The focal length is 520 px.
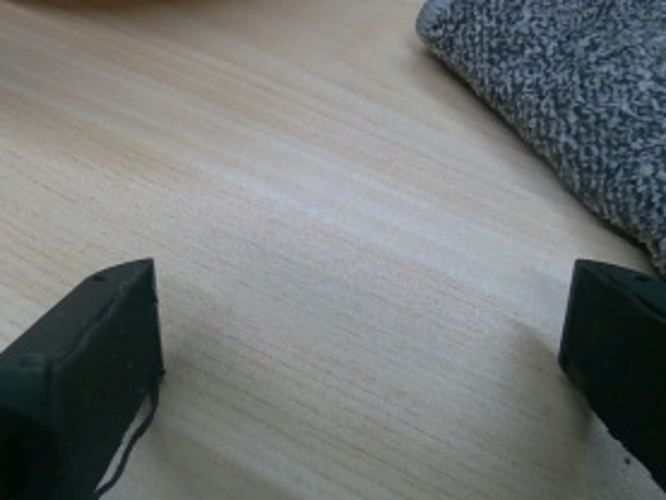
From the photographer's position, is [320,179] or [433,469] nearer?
[433,469]

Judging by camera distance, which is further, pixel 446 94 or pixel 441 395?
pixel 446 94

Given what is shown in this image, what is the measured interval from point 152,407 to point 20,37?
12.1cm

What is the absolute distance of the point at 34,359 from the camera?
0.06 metres

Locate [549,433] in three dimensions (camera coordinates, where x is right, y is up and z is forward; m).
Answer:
(0.040, -0.035, 0.099)

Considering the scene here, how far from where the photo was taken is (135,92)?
14.0 cm

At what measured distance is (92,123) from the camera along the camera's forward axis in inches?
5.27

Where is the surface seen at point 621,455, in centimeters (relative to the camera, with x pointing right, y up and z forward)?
(5.3, -3.8, 9.7)

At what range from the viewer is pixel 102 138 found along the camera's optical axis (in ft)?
0.43

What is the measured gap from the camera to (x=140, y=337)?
81 millimetres

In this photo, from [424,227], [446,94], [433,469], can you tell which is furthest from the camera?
[446,94]

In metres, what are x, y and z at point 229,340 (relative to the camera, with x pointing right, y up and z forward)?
(-0.021, -0.018, 0.106)

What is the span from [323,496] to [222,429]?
2.2cm

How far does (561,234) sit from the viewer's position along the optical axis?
12.1 centimetres

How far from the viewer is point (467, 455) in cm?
9.6

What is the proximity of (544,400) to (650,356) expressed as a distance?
0.04m

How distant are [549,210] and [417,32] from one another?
6.1 centimetres

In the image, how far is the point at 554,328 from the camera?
0.359 feet

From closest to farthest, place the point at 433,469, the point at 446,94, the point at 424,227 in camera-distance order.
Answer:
the point at 433,469, the point at 424,227, the point at 446,94

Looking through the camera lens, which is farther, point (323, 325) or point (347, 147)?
point (347, 147)

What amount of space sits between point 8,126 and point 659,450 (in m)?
0.15

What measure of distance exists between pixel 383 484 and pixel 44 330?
0.06 m

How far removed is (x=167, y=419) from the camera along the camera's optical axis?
98 millimetres
